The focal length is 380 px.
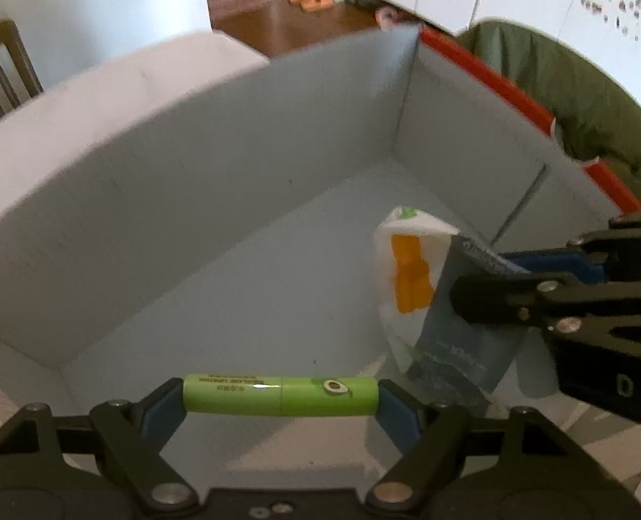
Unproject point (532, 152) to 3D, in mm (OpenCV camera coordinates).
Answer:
(113, -59, 171)

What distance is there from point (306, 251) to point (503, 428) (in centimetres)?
15.5

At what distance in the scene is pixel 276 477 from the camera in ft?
0.517

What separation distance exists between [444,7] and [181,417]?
2.024m

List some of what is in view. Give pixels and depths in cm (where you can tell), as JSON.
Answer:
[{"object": "crumpled packet", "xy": [418, 285], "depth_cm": 15.2}, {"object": "green tube", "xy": [280, 396], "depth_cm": 14.2}, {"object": "green jacket", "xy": [594, 104]}, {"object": "white cardboard box", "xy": [151, 216], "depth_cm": 16.0}]

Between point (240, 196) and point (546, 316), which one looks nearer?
point (546, 316)

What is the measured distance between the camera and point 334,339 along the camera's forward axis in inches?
7.70

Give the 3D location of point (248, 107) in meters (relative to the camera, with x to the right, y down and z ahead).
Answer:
(-0.031, -0.069, 0.157)

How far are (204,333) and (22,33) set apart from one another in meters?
1.054

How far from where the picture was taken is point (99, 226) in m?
0.140

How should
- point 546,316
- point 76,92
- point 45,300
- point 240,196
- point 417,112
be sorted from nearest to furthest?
point 546,316 < point 45,300 < point 240,196 < point 417,112 < point 76,92

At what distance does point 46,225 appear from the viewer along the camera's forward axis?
4.65 inches

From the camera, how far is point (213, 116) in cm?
14.7

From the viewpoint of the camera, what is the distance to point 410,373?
17.0cm

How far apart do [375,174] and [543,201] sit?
0.116 m

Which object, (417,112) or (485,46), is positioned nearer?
(417,112)

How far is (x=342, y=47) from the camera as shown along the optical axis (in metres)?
0.164

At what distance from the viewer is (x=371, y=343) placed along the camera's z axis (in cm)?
19.6
